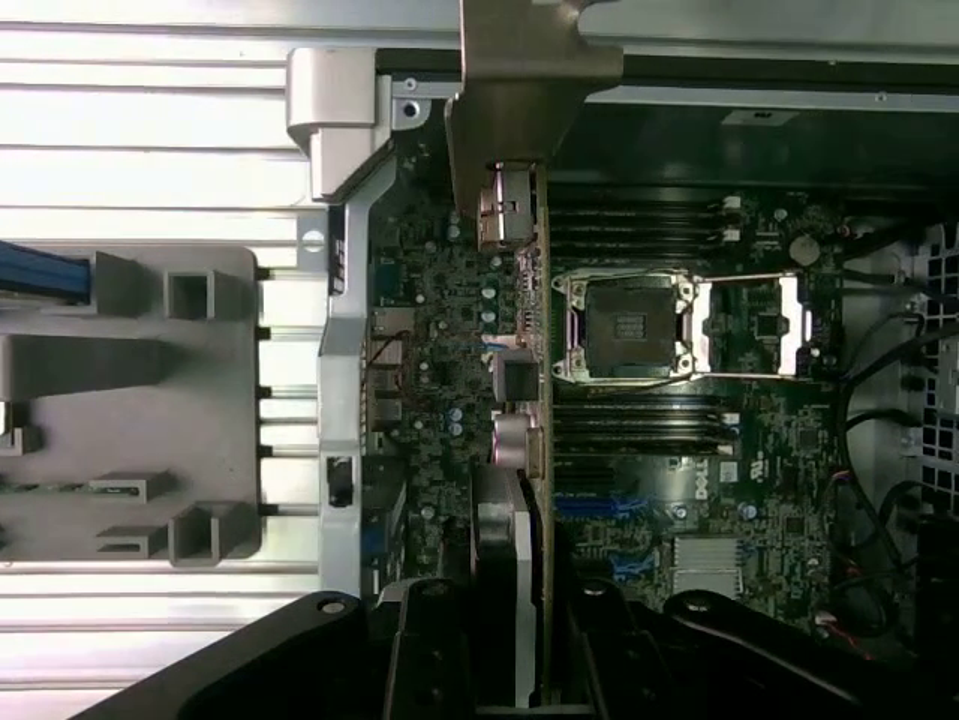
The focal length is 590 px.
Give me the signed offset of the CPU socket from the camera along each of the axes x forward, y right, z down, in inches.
(14.9, 4.0, -1.1)
